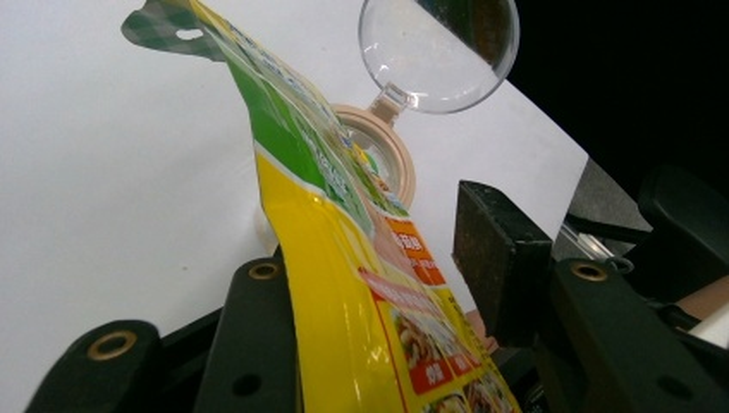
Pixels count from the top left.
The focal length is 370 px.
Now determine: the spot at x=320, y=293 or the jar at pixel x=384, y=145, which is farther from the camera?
the jar at pixel x=384, y=145

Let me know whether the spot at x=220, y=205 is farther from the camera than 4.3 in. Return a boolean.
true

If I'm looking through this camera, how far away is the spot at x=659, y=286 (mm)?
388 mm

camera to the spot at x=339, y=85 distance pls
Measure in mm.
344 mm

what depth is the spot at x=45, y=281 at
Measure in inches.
8.2 in

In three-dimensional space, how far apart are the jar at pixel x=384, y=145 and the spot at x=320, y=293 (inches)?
6.6 in

